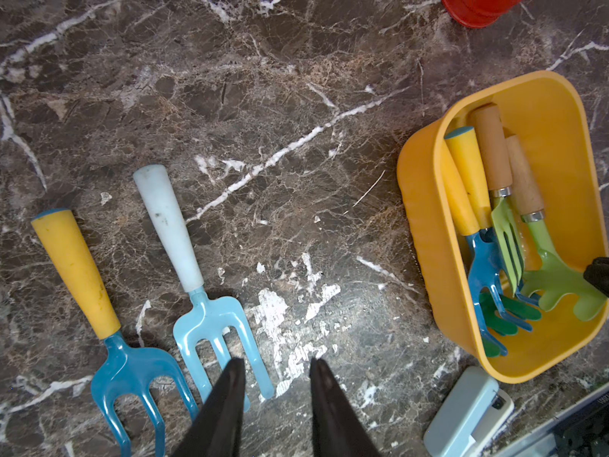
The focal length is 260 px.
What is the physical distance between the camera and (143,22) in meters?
0.200

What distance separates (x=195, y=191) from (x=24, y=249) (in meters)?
0.142

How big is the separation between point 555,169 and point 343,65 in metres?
0.237

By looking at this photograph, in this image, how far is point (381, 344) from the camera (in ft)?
0.949

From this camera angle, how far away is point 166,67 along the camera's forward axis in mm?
208

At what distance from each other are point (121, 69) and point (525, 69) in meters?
0.424

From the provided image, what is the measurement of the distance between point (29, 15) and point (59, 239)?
166mm

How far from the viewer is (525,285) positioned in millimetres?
304

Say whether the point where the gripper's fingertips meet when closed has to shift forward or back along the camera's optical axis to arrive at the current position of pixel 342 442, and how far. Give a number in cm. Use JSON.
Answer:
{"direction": "back", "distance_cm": 3.5}

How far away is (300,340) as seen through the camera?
25.9cm

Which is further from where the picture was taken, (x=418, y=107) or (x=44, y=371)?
(x=418, y=107)

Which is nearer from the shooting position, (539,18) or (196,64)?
(196,64)

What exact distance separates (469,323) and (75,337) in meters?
0.338

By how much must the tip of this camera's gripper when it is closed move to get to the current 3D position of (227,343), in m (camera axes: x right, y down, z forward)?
(-0.063, 0.052, 0.143)

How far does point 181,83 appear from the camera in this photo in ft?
0.696

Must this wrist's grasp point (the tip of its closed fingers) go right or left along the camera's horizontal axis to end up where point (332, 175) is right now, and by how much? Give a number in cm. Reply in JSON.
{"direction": "right", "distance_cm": 3.7}

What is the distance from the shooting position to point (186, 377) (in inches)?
8.96

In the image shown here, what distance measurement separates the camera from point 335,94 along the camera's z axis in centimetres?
25.5

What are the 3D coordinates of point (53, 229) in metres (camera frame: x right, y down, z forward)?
(-0.186, 0.000, 0.170)

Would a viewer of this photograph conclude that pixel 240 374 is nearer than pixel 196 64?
Yes

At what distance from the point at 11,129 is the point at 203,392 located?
259 millimetres

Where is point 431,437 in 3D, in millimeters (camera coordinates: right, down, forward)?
(140, 218, 305)

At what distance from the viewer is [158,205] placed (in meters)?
0.191

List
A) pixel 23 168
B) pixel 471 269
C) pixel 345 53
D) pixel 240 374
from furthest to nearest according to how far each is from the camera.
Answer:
pixel 471 269
pixel 345 53
pixel 23 168
pixel 240 374

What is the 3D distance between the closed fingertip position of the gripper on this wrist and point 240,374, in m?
0.015

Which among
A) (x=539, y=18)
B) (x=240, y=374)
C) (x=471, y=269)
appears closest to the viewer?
(x=240, y=374)

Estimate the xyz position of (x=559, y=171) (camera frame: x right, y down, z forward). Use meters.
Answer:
(0.253, -0.054, 0.287)
